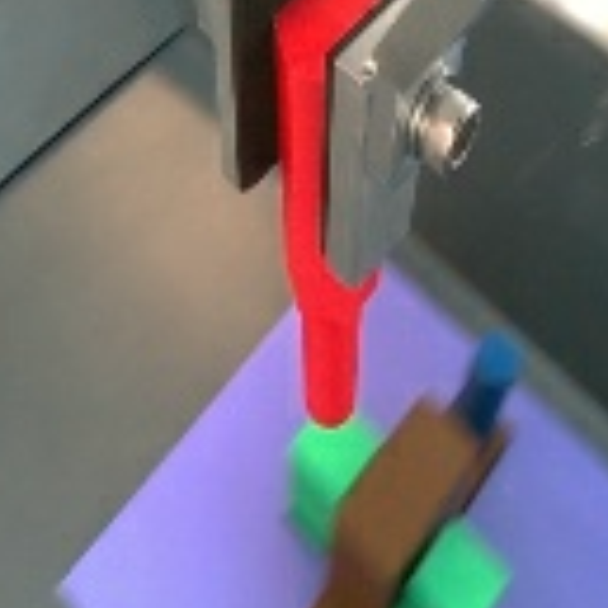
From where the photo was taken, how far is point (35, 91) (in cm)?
54.2

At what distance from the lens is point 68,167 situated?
54.1 cm

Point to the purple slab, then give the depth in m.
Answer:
(195, 572), 0.359 m

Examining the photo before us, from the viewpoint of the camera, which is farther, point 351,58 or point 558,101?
point 558,101

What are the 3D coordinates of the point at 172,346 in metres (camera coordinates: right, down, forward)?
(-0.087, 0.021, 0.478)

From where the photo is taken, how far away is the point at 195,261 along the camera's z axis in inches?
20.00

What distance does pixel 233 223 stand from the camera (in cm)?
52.4

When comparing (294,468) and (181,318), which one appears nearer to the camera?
(294,468)

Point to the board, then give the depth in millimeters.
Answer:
[242, 567], 362 millimeters

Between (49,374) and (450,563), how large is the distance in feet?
0.910

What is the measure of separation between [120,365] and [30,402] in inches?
2.30

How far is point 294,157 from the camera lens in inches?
5.83

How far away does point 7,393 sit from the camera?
45.8 centimetres

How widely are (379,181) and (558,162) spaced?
0.323 meters

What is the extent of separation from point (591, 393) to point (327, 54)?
39.3 cm

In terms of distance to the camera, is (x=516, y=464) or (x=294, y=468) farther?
(x=516, y=464)

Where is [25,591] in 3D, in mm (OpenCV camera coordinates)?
(-157, 122, 404)

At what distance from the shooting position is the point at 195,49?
600mm

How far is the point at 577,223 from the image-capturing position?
17.00 inches
